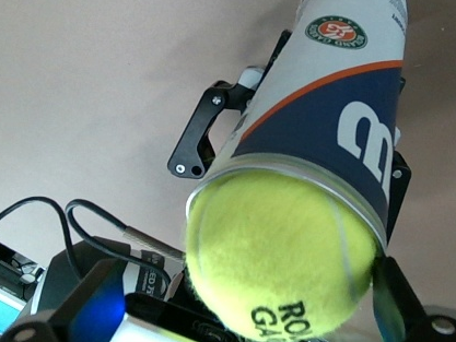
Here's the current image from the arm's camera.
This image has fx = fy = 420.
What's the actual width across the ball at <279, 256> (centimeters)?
about 6.4 cm

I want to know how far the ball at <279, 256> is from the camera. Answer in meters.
about 0.131 m

